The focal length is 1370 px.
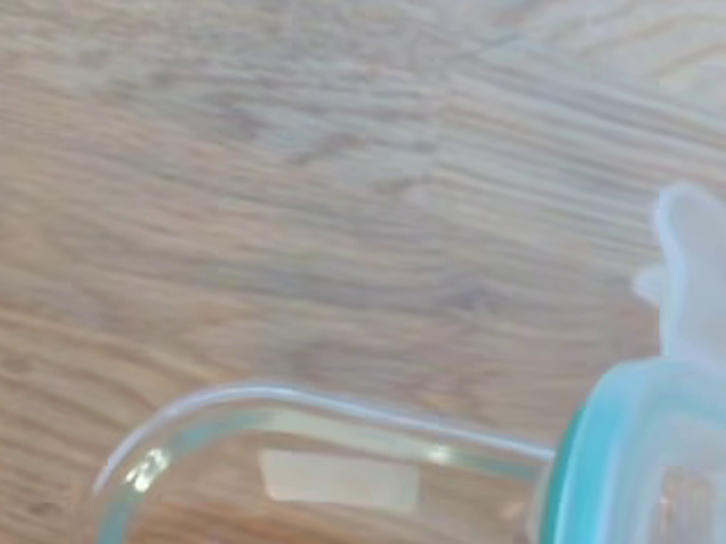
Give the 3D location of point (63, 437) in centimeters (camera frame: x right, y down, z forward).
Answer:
(-6.3, 3.5, 28.4)

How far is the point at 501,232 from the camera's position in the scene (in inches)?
12.98

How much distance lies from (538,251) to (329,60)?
0.067 metres

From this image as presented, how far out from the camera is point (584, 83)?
346mm

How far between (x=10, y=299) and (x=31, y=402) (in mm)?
22

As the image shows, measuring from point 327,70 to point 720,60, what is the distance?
0.104m

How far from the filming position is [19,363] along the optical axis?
284mm

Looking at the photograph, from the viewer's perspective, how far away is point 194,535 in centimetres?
28.9

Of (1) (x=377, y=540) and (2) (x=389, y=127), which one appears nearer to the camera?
(1) (x=377, y=540)

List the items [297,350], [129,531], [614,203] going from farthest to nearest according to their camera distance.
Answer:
[614,203], [297,350], [129,531]

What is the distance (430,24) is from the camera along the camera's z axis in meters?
0.335

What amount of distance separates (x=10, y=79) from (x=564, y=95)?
13.3cm

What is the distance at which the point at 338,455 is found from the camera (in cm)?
30.4

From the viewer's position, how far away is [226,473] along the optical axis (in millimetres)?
295

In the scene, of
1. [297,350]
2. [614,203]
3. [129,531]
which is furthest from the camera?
[614,203]

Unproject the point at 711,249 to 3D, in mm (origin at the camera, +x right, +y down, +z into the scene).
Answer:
(85, -5, 348)

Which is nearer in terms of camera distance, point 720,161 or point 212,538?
point 212,538

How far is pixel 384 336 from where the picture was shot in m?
0.314

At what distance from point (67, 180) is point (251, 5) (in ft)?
0.200

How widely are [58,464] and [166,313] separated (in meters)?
0.041

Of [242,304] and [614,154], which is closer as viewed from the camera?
[242,304]

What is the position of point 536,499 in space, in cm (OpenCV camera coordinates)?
(4.0, 5.2, 31.9)

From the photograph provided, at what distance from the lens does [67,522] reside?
0.922 ft
